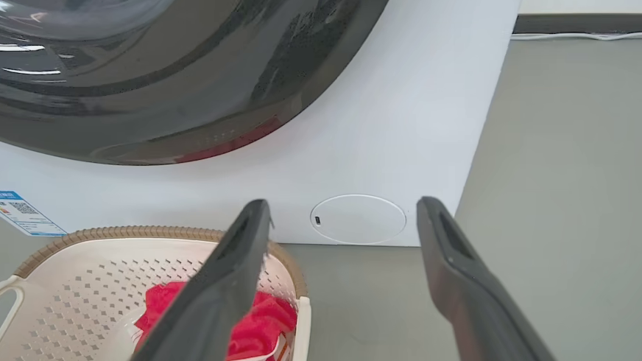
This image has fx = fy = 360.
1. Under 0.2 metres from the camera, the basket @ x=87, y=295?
nope
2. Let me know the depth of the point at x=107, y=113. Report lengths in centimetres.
It's about 28.3 centimetres away.
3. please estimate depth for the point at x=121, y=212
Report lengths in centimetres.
The depth is 46.9 centimetres.
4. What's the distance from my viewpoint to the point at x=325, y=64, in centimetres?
I'd say 20.9 centimetres.
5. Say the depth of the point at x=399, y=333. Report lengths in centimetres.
I'd say 43.0 centimetres.
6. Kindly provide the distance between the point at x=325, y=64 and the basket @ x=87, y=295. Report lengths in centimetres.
Best guess: 38.4 centimetres.
